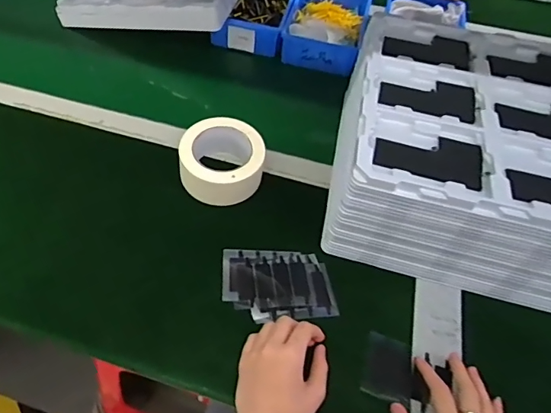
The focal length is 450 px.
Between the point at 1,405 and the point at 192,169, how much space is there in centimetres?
89.1

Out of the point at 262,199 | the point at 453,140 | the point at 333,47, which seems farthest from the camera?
the point at 333,47

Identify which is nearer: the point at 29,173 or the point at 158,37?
the point at 29,173

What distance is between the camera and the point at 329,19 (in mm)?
781

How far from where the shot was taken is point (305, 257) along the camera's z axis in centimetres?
56.3

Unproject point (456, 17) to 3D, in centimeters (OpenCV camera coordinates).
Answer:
(29.0, -30.9, 76.3)

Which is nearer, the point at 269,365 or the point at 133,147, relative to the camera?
the point at 269,365

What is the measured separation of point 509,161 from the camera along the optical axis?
504mm

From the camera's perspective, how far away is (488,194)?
467 mm

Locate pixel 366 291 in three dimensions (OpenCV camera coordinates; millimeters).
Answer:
(101, 96, 552)

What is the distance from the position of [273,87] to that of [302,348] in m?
0.487

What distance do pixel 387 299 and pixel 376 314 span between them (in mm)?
24

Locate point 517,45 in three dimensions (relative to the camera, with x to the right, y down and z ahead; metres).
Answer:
(0.309, -0.212, 0.622)

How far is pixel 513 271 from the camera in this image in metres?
0.534

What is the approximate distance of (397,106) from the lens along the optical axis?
0.529m

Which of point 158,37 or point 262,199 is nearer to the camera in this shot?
point 262,199

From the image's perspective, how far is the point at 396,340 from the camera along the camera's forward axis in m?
0.525

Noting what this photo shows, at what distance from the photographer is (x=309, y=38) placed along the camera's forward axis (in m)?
0.735

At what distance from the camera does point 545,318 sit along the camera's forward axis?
0.576 m

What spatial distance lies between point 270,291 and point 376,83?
27.4 centimetres

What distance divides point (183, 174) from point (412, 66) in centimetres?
32.4

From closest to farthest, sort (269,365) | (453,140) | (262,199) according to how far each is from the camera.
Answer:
(269,365) < (453,140) < (262,199)

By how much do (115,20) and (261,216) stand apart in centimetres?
43.8
